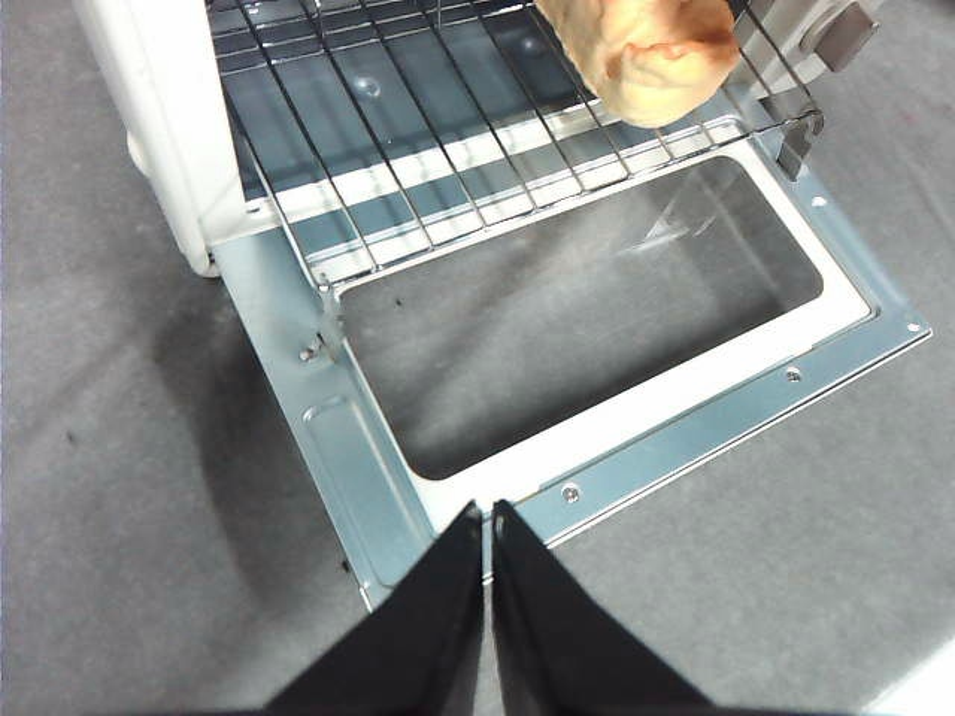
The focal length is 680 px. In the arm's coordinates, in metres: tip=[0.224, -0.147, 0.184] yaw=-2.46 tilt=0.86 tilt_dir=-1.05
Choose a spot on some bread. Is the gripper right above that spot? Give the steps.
Bread: pixel (643, 54)
Where the gripper would land: (419, 610)
Offset right in the image: about 0.068 m
Offset up in the image: about 0.188 m
Image right, in the arm's axes = (cos(yaw), sin(yaw)) = (cos(-2.46), sin(-2.46)) = (-0.777, -0.630)
Image up, in the arm's axes = (-sin(yaw), cos(yaw)) = (0.630, -0.777)
Move = offset right * image right + offset up * image up = 0.068 * (-0.777, -0.630) + 0.188 * (0.630, -0.777) = (0.066, -0.189) m
Target = tip + move = (0.224, -0.147) + (0.066, -0.189) = (0.290, -0.336) m
Distance to move = sqrt(0.066^2 + (-0.189)^2) = 0.200 m
Lined up (within 0.02 m)? 0.200 >= 0.02, so no
